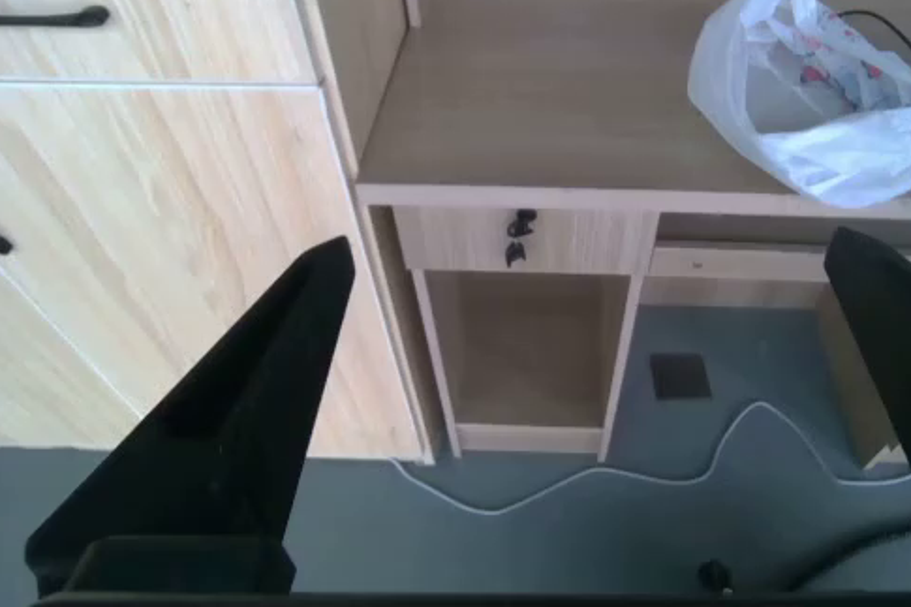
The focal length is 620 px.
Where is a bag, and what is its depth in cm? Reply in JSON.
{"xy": [816, 102], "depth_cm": 73.8}
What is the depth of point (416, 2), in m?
0.801
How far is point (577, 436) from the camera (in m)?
1.076
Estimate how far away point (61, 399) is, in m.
0.934
